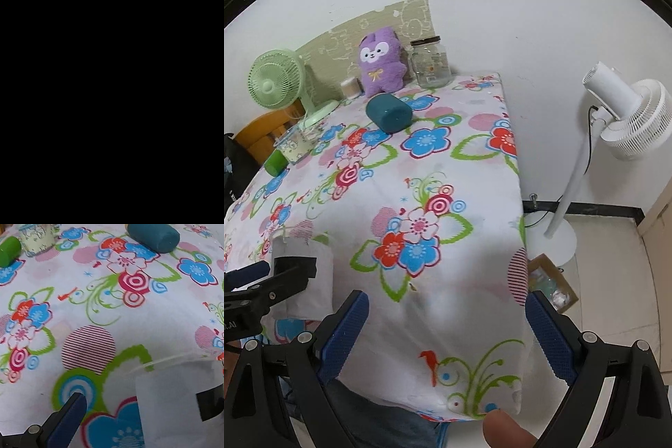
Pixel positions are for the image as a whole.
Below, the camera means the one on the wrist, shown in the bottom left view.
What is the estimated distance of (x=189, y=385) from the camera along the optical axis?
0.09m

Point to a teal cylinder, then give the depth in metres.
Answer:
(153, 234), 0.260 metres

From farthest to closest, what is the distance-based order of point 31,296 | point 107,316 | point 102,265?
1. point 102,265
2. point 31,296
3. point 107,316

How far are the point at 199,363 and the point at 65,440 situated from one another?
3.76 inches

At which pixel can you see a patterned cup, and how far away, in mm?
[36, 235], 249 mm

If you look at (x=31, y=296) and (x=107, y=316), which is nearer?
(x=107, y=316)

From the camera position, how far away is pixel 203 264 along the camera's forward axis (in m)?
0.28

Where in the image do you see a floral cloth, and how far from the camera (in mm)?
[104, 308], 207 mm

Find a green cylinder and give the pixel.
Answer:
(6, 251)

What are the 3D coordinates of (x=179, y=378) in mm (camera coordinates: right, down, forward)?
(41, 27, 95)

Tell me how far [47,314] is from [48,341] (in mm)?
39

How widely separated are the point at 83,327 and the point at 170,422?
0.14 metres

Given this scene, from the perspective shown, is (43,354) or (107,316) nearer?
(43,354)

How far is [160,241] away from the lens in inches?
10.03

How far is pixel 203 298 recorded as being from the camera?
0.22 meters

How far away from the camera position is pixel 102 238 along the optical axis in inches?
12.44

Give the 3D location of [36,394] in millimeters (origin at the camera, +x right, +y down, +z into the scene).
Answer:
(-81, 56, 151)

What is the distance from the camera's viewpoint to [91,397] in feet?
0.49

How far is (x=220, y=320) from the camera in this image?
0.650ft

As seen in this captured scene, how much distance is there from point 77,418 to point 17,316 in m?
0.17

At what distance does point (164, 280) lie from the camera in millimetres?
239
